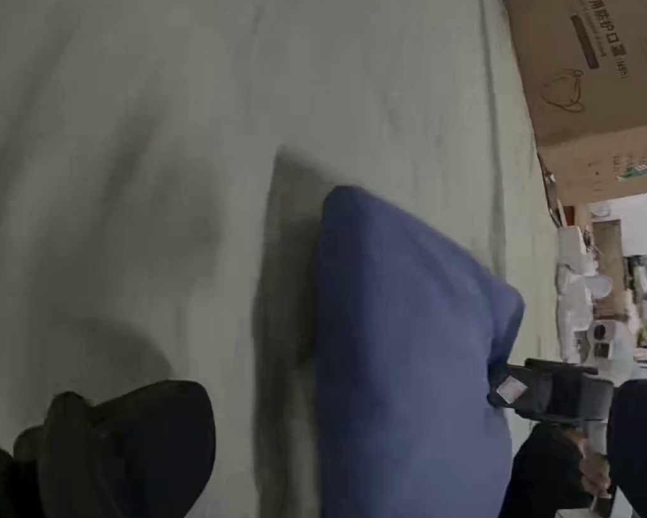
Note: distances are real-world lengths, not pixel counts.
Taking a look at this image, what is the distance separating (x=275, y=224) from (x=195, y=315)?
50 mm

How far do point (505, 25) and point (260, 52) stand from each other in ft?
3.125

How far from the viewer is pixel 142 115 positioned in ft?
0.357

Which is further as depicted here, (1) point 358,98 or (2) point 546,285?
(2) point 546,285

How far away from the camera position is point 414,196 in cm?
23.4

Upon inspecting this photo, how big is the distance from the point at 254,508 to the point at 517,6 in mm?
1281

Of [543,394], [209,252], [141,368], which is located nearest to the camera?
[141,368]

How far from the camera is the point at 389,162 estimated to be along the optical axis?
0.217 metres

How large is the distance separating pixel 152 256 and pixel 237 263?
0.109 ft

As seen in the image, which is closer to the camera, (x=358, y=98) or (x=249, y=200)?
(x=249, y=200)

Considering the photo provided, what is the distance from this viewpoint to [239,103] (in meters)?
0.139

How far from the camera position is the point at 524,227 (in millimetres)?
476

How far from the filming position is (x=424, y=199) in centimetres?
24.5

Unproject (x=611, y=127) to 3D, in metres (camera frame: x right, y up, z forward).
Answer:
(0.668, 0.305, 0.614)

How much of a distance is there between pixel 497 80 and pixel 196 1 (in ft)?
1.744

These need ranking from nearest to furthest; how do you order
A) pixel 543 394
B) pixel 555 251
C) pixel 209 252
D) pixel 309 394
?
1. pixel 209 252
2. pixel 309 394
3. pixel 543 394
4. pixel 555 251

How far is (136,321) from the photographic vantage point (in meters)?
0.104

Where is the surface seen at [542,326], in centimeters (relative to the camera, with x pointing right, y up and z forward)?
(35.9, -12.3, 51.9)

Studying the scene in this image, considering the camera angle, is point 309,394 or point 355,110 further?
point 355,110

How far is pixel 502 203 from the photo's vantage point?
1.287ft

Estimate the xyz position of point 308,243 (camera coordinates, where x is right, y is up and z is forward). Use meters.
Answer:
(-0.007, 0.007, 0.162)

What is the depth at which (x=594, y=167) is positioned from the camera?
78.1 cm

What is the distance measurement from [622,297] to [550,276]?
4.181ft
